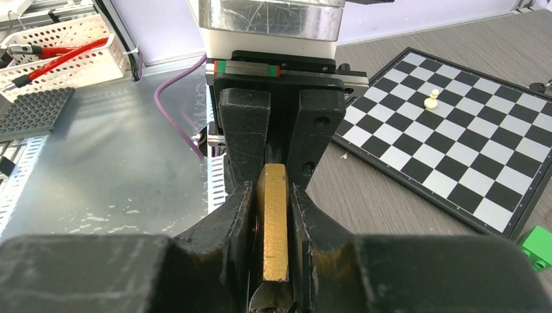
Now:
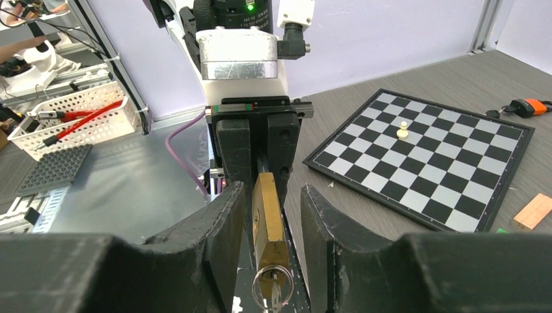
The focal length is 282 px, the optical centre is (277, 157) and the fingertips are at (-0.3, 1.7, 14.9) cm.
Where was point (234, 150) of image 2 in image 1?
[243, 133]
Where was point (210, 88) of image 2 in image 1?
[215, 35]
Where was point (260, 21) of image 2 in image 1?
out of view
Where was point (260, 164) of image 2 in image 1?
[270, 151]
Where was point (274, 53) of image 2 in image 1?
out of view
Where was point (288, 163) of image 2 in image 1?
[315, 157]
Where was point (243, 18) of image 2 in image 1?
out of view
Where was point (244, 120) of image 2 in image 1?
[263, 94]
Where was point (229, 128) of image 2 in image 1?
[239, 103]
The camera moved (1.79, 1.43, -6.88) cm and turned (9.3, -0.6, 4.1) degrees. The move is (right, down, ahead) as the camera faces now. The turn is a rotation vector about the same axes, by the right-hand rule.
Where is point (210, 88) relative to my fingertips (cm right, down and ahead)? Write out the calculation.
Match in image 1: (215, 35)
Lens distortion: small
Corrected for the turn = (215, 35) rotated by (-9.3, 0.6, -4.1) degrees = (215, 91)
Shift in x = 215 - 210 = 5 px, too small to triangulate
Depth by eye ≈ 19.4 cm
Right of the camera = (x - centre x) × depth / focal length = (210 - 277) × 19.4 / 282 = -4.6 cm
Down from the camera = (y - centre y) × depth / focal length = (88 - 157) × 19.4 / 282 = -4.7 cm
From the fingertips = (right, down, depth) - fingertips = (-4.6, -4.7, 19.4) - (-0.3, 1.7, 14.9) = (-4.3, -6.4, 4.5) cm
Would closing now pinch that exact spot? no
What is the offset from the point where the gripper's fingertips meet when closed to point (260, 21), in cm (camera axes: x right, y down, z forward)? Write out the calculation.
Match in image 1: out of view, so can't triangulate
Depth by eye ≈ 21.5 cm
Right of the camera = (x - centre x) × depth / focal length = (260 - 277) × 21.5 / 282 = -1.3 cm
Down from the camera = (y - centre y) × depth / focal length = (21 - 157) × 21.5 / 282 = -10.4 cm
From the fingertips = (right, down, depth) - fingertips = (-1.3, -10.4, 21.5) - (-0.3, 1.7, 14.9) = (-1.0, -12.1, 6.6) cm
Would closing now pinch that exact spot? no
